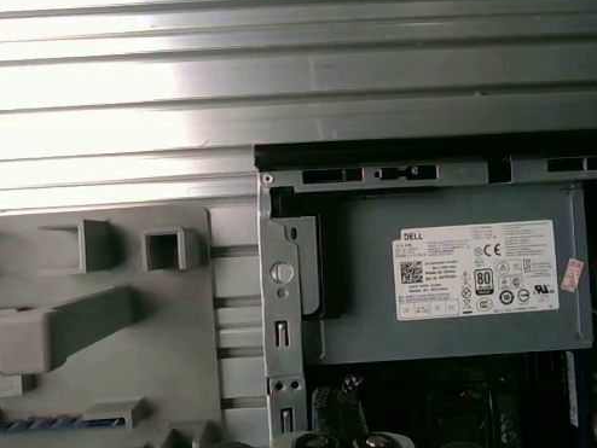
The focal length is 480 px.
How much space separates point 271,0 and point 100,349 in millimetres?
308

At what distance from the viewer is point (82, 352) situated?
0.372m

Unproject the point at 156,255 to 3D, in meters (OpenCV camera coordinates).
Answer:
(-0.103, 0.023, 0.350)

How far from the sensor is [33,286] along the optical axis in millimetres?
373

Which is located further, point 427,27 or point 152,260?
point 427,27

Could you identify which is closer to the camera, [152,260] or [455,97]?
[152,260]

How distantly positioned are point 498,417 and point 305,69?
30.9cm

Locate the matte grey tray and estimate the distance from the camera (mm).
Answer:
[181, 325], 373 mm

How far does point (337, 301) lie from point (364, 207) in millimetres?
45

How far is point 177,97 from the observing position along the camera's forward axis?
1.259 ft

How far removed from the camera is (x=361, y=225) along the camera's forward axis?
0.223 meters

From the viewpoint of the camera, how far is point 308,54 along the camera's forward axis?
0.384 m

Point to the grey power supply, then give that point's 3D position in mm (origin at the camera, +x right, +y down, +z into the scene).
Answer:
[453, 338], at (73, 54, 222)

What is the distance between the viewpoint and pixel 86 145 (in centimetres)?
38.3

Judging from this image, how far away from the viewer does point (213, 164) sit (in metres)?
0.382

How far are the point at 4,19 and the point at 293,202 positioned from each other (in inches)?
13.00

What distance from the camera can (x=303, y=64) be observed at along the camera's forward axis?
0.384m

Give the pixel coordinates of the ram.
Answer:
[30, 424]

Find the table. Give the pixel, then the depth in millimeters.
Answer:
(308, 48), 385 millimeters

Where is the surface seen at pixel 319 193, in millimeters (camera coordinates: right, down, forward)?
(10, -14, 216)

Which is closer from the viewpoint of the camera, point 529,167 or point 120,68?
point 529,167
